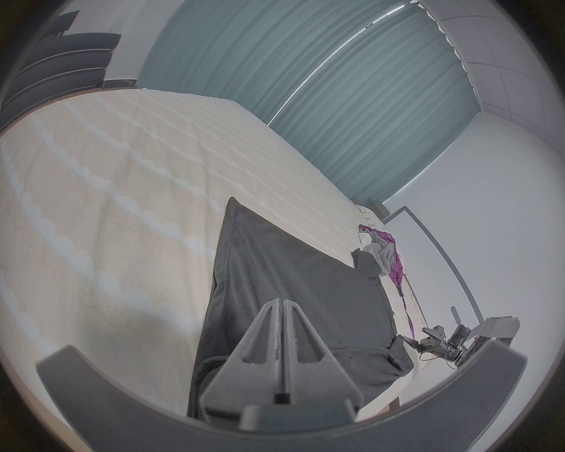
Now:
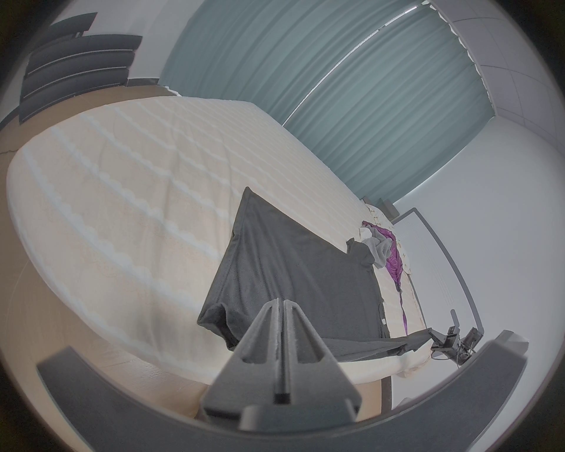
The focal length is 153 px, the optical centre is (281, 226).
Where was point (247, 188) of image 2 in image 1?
[232, 199]
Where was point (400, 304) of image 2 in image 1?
[404, 309]
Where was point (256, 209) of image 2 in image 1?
[247, 231]
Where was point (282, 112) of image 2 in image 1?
[266, 111]
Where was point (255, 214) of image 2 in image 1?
[246, 238]
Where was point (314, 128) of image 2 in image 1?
[300, 128]
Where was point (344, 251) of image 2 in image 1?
[351, 265]
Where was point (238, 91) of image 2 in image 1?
[220, 90]
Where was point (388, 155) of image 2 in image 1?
[377, 154]
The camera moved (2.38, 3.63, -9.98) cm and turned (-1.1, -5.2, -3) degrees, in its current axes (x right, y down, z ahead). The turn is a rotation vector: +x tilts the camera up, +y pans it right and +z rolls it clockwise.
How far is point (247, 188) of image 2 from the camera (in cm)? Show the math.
Same point in image 1: (232, 199)
Lens distortion: small
With the camera's turn undone = (232, 199) rotated by (1.1, 5.2, 3) degrees = (248, 195)
Disparity in y = 195 - 188 = 7 px, too small to triangulate
Depth by eye ≈ 34.6 cm
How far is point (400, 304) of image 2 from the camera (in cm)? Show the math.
Same point in image 1: (404, 309)
Lens distortion: too large to triangulate
Depth by eye ≈ 64.9 cm
